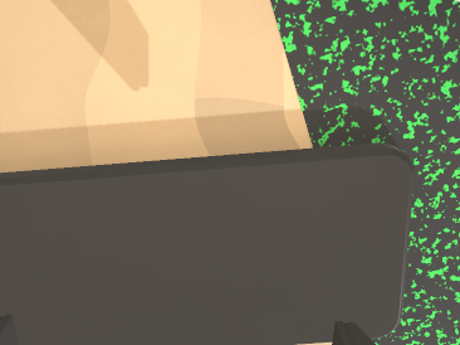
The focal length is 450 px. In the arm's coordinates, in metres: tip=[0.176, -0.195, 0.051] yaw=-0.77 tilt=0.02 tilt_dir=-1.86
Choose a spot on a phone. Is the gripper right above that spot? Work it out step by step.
Phone: pixel (184, 251)
Going straight down, the gripper lands at: (183, 270)
Offset right in the image ≈ 0.000 m
Offset up in the image ≈ 0.007 m
Image right, in the arm's axes = (cos(yaw), sin(yaw)) = (cos(-0.77), sin(-0.77)) = (0.718, -0.696)
Image up, in the arm's axes = (-sin(yaw), cos(yaw)) = (0.696, 0.718)
Move = offset right · image right + offset up · image up = 0.000 · (0.718, -0.696) + 0.007 · (0.696, 0.718) = (0.005, 0.005) m
Goal = tip + move = (0.176, -0.195) + (0.005, 0.005) = (0.181, -0.190) m
Distance to move = √(0.005² + 0.005²) = 0.007 m
Lined up (within 0.02 m)? 0.007 < 0.02, so yes
